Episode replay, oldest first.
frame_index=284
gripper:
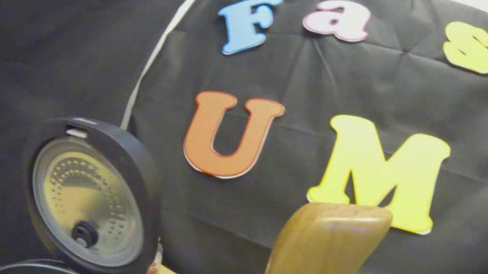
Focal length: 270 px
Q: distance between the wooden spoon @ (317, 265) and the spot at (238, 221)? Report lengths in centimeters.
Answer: 68.6 centimetres
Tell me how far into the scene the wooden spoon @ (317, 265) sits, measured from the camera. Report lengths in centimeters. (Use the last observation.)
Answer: 6.4 centimetres
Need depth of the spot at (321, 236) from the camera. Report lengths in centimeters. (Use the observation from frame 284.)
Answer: 6.5 centimetres
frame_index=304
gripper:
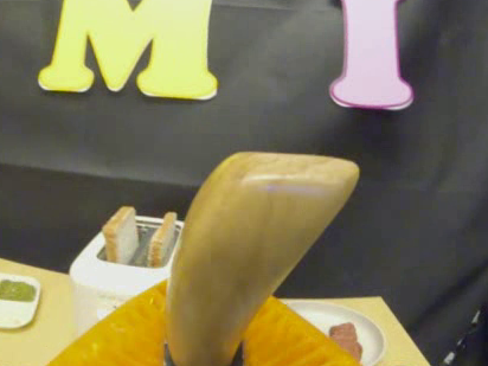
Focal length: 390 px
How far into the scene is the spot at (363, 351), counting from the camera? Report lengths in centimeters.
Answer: 46.8 centimetres
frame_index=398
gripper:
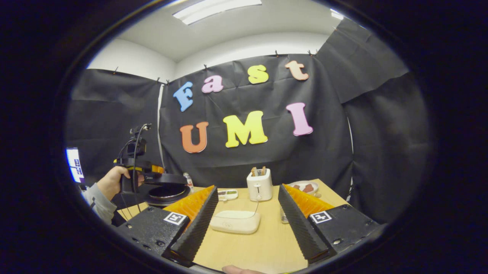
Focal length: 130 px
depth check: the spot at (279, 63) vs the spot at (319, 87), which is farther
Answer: The spot at (279, 63)
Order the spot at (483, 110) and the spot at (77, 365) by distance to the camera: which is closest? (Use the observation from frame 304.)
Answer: The spot at (77, 365)
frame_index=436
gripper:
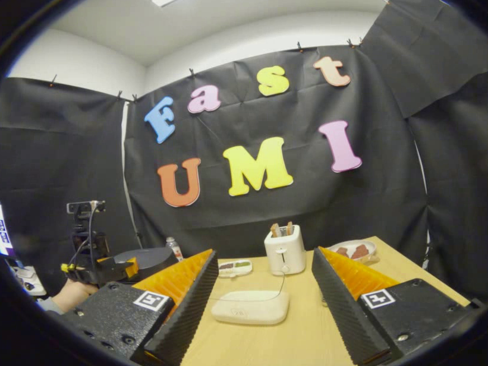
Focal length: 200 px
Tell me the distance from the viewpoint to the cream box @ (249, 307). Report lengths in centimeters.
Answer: 34.5 centimetres
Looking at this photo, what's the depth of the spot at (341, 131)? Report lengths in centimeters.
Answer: 88.4 centimetres
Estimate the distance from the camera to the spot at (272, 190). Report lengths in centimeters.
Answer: 98.8 centimetres
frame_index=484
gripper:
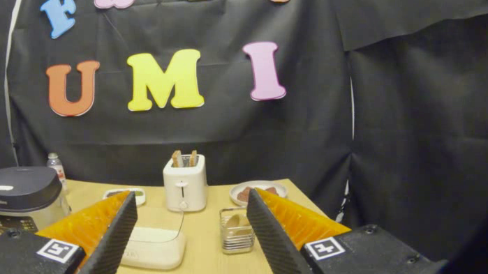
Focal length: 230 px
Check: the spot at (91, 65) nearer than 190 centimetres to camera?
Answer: Yes
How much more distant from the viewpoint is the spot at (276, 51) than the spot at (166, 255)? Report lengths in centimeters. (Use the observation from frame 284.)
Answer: 12.9 centimetres
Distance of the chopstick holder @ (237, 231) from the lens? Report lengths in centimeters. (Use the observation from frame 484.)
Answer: 44.3 centimetres
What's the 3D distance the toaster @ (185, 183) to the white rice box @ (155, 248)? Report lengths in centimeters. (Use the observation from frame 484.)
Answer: 29.5 centimetres
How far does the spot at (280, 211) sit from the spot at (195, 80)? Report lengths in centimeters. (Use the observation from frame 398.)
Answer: 148.8 centimetres
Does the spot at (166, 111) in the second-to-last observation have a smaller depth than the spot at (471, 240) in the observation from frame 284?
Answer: No
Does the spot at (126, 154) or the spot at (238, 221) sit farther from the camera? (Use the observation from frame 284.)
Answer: The spot at (238, 221)
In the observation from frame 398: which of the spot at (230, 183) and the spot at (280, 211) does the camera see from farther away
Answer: The spot at (230, 183)
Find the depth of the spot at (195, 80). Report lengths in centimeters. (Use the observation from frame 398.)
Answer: 112.6 centimetres
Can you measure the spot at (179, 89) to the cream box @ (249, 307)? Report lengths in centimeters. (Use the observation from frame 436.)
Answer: 148.2 centimetres
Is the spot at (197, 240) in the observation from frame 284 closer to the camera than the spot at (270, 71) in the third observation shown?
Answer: Yes
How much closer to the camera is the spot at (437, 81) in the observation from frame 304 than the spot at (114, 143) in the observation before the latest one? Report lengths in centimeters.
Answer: 45.5 centimetres
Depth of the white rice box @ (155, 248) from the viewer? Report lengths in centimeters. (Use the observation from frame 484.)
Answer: 36.6 centimetres
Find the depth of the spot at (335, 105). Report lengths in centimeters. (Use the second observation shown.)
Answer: 67.2 centimetres
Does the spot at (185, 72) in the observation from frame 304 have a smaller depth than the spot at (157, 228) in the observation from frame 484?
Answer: No
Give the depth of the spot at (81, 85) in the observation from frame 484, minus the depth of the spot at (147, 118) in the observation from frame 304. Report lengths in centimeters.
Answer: 15.4 centimetres
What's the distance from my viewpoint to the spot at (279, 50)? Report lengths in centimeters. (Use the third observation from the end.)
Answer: 105.5 centimetres
